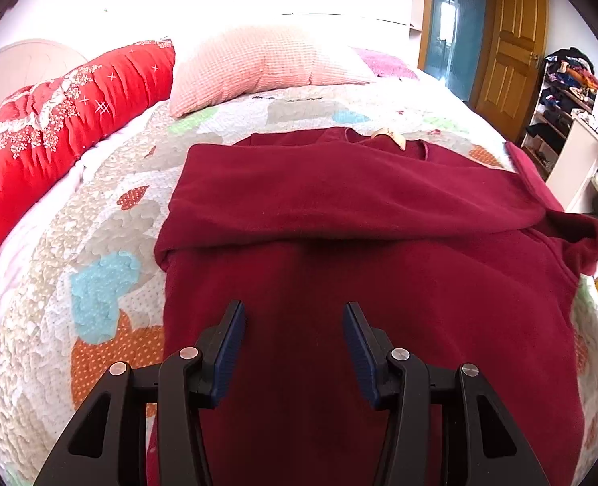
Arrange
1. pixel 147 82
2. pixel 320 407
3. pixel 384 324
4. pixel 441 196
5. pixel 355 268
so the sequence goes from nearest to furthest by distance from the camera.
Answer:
pixel 320 407, pixel 384 324, pixel 355 268, pixel 441 196, pixel 147 82

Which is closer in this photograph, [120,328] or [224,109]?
[120,328]

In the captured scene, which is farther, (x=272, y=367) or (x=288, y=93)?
(x=288, y=93)

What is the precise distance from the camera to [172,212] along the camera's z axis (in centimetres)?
17.0

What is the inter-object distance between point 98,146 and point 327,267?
1.739ft

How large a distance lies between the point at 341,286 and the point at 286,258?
0.04m

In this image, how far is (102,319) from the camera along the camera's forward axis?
14.3 centimetres

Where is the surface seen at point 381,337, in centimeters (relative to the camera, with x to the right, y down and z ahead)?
(3.2, 3.7, 8.7)

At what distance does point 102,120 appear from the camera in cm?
33.5

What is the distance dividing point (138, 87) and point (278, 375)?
608 millimetres

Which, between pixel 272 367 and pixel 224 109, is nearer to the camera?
pixel 272 367

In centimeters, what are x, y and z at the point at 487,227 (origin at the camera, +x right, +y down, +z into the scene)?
(15.3, -1.3, 15.7)

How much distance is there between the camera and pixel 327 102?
368 millimetres

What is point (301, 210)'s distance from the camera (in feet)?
0.54

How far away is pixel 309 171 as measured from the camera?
0.637 ft

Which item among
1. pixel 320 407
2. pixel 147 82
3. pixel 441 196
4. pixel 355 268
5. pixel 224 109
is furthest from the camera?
pixel 147 82

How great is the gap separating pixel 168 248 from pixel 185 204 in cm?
3.6

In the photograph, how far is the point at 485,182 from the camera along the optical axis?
7.90 inches

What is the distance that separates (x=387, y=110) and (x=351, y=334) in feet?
1.31

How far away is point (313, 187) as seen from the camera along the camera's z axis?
18.0cm

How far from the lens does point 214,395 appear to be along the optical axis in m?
0.06

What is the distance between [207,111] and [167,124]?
3.09 inches

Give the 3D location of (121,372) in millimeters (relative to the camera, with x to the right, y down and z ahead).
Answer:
(-60, 44, 59)
